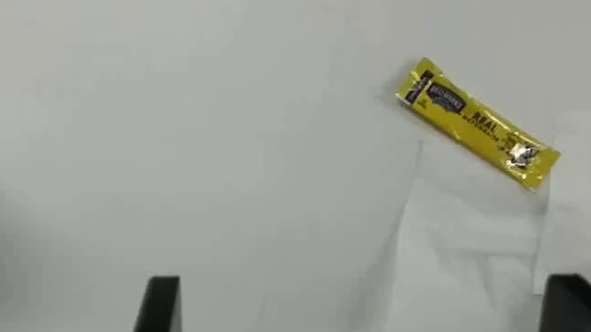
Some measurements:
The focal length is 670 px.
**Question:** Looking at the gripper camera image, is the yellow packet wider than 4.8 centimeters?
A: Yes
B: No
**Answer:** B

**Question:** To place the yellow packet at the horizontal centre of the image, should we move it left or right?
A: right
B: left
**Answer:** B

